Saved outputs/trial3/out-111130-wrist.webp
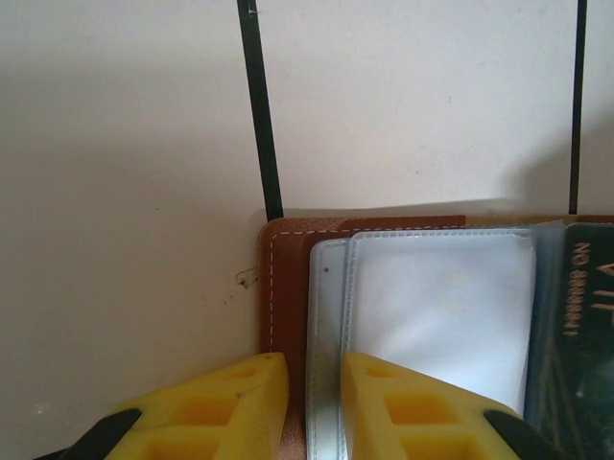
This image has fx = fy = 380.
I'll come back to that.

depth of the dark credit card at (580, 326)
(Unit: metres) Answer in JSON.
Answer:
{"value_m": 0.099}
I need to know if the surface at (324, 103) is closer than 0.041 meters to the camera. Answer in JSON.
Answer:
{"value": false}
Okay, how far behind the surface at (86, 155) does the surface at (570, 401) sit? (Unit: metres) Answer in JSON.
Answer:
{"value_m": 0.033}
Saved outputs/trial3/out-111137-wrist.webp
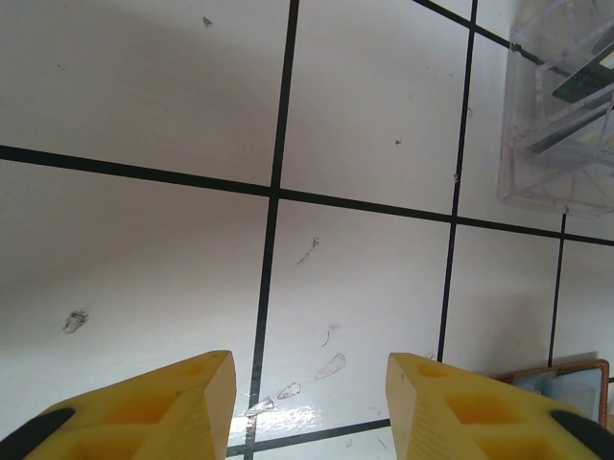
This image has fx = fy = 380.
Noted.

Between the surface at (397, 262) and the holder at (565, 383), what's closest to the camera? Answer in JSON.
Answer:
{"value": "surface at (397, 262)"}
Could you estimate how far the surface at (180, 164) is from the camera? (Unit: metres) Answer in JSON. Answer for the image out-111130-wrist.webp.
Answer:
{"value_m": 0.077}
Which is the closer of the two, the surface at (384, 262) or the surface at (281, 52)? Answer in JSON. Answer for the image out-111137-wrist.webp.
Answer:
{"value": "surface at (281, 52)"}
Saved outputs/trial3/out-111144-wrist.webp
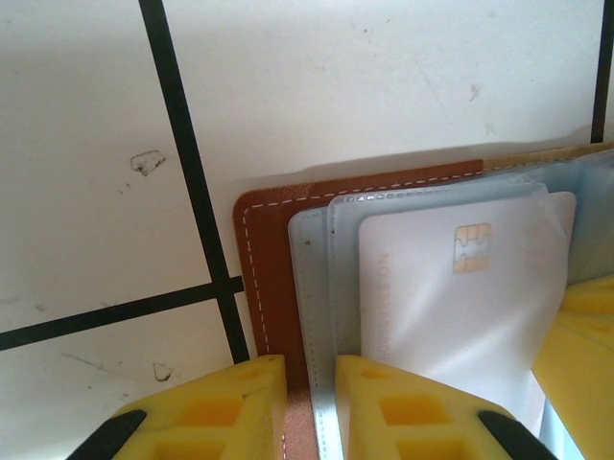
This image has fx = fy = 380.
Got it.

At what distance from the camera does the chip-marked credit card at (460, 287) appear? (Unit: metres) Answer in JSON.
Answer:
{"value_m": 0.087}
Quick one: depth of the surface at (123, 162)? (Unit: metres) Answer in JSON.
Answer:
{"value_m": 0.073}
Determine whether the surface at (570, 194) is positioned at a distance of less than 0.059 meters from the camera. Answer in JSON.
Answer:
{"value": false}
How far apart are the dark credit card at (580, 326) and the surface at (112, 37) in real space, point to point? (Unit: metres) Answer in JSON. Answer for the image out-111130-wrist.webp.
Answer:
{"value_m": 0.128}
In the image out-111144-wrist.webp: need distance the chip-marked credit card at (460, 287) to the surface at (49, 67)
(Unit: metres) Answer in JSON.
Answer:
{"value_m": 0.093}
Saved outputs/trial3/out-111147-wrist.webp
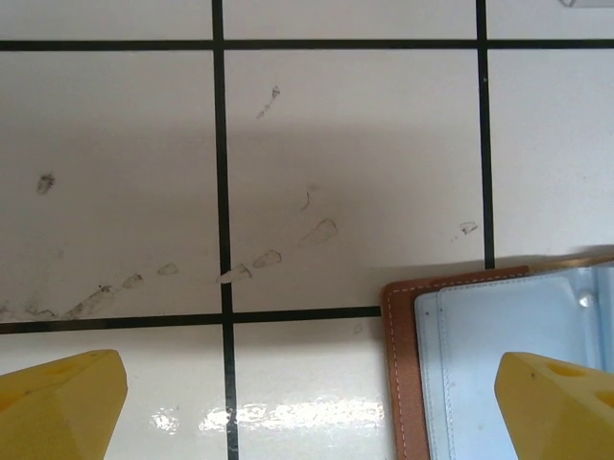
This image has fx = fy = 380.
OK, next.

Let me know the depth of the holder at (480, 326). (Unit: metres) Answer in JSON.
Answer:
{"value_m": 0.135}
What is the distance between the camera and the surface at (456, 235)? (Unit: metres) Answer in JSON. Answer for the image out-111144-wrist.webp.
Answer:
{"value_m": 0.084}
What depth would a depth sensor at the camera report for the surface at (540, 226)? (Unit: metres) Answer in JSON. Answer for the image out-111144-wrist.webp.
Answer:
{"value_m": 0.087}
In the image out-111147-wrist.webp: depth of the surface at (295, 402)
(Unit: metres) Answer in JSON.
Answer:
{"value_m": 0.140}
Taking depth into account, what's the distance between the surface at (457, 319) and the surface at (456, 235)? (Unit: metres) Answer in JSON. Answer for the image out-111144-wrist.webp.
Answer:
{"value_m": 0.021}
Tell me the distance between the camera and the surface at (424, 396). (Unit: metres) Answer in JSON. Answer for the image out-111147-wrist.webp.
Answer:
{"value_m": 0.140}
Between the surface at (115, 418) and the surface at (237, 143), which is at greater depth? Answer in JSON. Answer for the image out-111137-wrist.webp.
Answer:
{"value": "surface at (237, 143)"}
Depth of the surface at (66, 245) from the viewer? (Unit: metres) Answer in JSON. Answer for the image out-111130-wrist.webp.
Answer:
{"value_m": 0.072}
